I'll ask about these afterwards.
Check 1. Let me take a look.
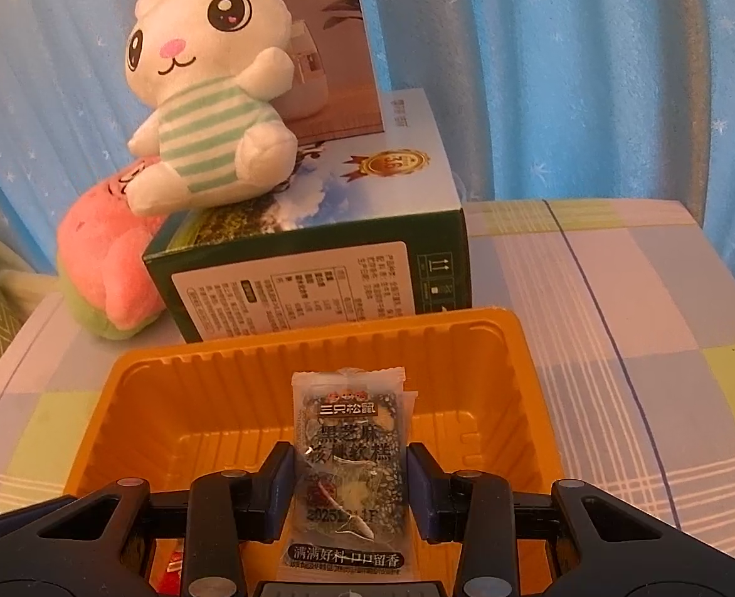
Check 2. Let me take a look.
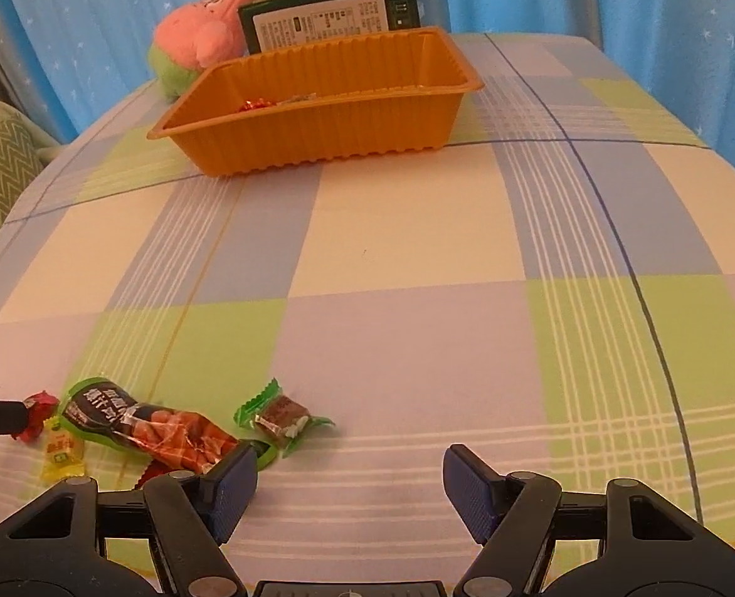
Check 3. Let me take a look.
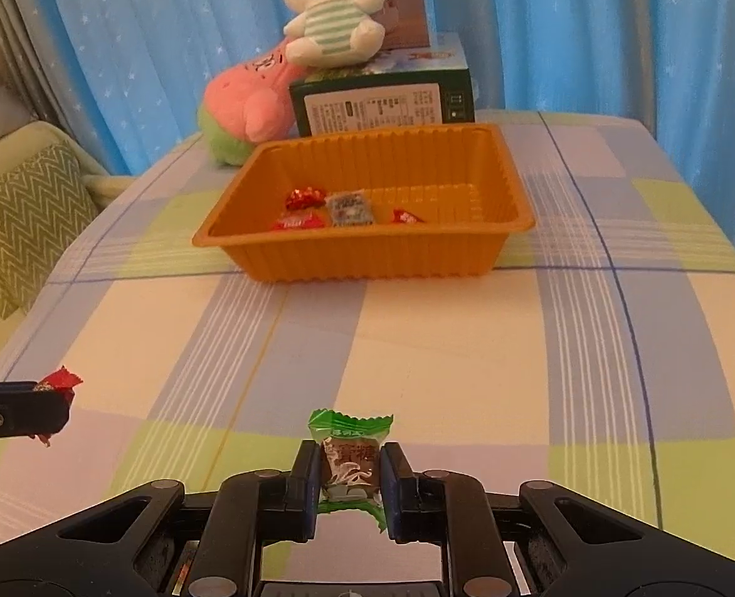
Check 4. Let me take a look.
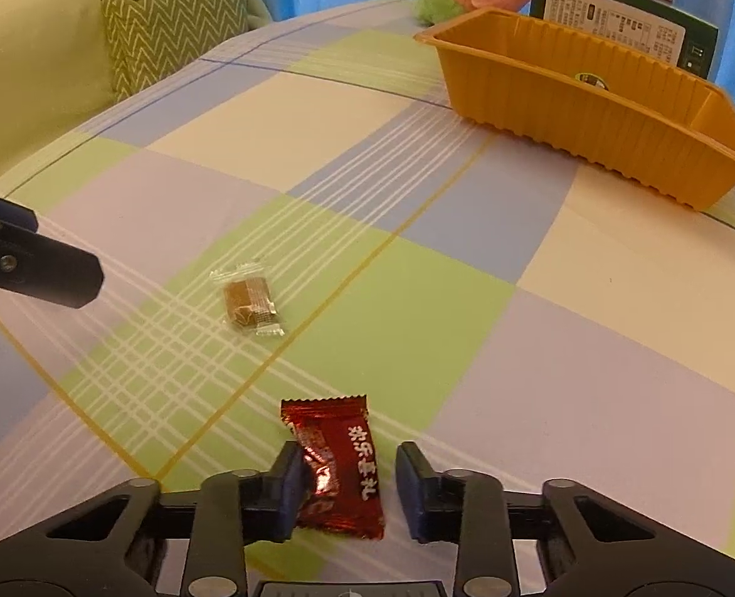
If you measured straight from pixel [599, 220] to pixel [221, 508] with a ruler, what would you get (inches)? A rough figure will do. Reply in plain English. About 11 inches apart.
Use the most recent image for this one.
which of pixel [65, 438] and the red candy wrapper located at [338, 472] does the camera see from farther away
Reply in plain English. Pixel [65, 438] is further.
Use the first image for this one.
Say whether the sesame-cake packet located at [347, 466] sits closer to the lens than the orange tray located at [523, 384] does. Yes.
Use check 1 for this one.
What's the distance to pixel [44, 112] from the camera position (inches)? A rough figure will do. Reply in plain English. Around 30 inches.
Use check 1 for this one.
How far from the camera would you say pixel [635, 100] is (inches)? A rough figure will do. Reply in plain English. About 18 inches.
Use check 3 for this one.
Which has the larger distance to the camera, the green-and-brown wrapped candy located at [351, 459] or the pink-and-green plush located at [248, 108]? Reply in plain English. The pink-and-green plush is deeper.
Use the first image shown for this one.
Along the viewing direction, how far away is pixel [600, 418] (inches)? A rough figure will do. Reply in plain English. Estimated at 11 inches.
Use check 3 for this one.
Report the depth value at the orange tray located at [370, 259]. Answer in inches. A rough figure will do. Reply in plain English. It's roughly 15 inches from the lens.
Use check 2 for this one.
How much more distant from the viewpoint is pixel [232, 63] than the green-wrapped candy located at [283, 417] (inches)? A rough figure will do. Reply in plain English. About 11 inches further away.
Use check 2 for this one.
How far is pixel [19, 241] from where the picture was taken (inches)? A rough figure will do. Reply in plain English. Around 17 inches.
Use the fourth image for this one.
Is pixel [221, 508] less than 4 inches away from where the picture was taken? Yes.
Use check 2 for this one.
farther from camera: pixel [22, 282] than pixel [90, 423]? Yes.
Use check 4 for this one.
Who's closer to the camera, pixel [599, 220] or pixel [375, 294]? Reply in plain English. Pixel [375, 294], I think.
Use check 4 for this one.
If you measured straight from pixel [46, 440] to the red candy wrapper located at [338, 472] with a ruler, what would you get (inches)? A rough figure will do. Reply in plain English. I'd say 5 inches.
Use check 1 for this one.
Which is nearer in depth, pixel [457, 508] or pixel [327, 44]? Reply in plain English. Pretty sure it's pixel [457, 508].
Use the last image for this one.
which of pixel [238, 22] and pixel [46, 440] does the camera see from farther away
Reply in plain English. Pixel [238, 22] is farther.
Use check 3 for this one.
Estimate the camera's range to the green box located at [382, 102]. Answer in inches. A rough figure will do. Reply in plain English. I'd estimate 20 inches.
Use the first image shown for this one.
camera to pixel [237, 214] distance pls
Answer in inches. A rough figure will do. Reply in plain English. It's about 12 inches away.
